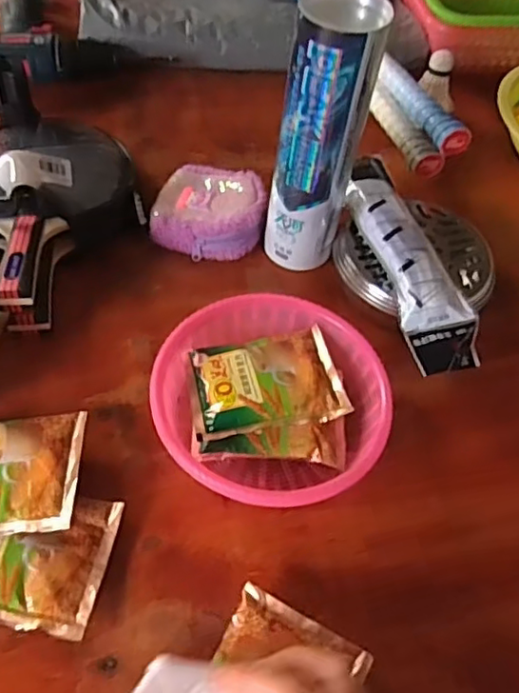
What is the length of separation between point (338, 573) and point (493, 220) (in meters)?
0.414

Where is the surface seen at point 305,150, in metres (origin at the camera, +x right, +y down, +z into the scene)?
(0.037, -0.156, 0.488)

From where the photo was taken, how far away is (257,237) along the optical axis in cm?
58.2

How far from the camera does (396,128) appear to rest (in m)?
0.642

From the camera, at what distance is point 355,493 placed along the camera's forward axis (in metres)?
0.455

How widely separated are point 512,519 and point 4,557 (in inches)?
14.01

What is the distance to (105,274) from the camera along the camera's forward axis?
560 mm

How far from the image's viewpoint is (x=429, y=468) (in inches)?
18.78

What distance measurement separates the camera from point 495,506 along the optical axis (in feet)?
1.548

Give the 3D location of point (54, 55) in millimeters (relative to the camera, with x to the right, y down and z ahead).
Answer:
(-233, -330, 688)

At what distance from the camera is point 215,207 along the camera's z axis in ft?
1.923

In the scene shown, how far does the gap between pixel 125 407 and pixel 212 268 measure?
0.160 m

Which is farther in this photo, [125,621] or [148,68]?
[148,68]

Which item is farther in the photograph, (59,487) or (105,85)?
(105,85)

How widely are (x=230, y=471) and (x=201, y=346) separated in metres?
0.103

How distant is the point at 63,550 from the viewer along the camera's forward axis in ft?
1.321

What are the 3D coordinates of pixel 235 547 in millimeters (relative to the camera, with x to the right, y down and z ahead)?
(-17, 137, 428)

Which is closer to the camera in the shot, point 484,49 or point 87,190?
point 87,190

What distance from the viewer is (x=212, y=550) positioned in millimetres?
426

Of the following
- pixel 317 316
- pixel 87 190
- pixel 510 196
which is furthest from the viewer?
pixel 510 196

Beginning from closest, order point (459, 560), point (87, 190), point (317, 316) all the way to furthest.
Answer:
point (459, 560) → point (317, 316) → point (87, 190)

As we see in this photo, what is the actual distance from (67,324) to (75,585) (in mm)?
219

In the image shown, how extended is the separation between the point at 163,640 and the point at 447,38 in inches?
29.32
